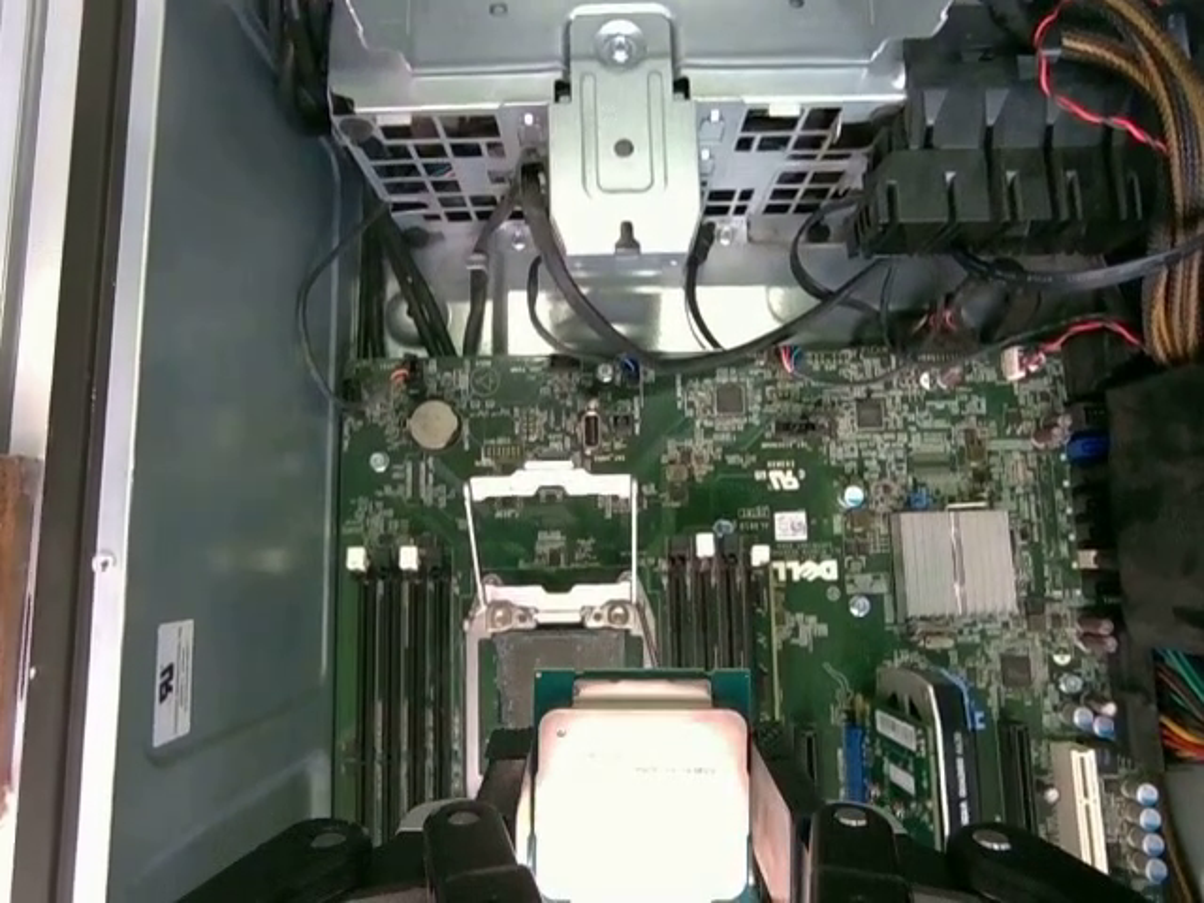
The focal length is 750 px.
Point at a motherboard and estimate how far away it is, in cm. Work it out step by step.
Position in the image: (830, 531)
Opposite edges: (339, 584), (1111, 626)
Apparent size = sqrt((1111 - 339)^2 + (626 - 584)^2) = 773 px
True size ≈ 30.4 cm
Depth = focal length * true size / apparent size = 750 * 30.4 / 773 = 29.5 cm
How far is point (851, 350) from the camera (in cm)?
31.5
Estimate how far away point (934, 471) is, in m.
0.31
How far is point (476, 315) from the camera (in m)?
0.33
